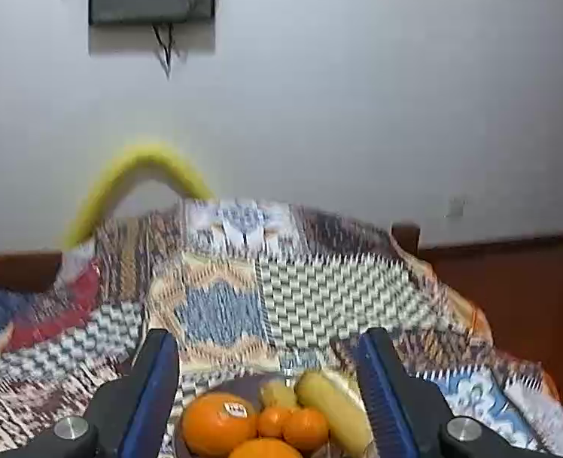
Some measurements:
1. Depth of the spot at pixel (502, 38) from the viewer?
approx. 162 cm
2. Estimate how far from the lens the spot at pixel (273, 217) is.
approx. 82 cm
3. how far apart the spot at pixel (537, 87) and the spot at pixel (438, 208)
approx. 72 cm
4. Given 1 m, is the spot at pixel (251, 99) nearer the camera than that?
nope
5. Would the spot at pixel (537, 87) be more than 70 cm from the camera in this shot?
yep
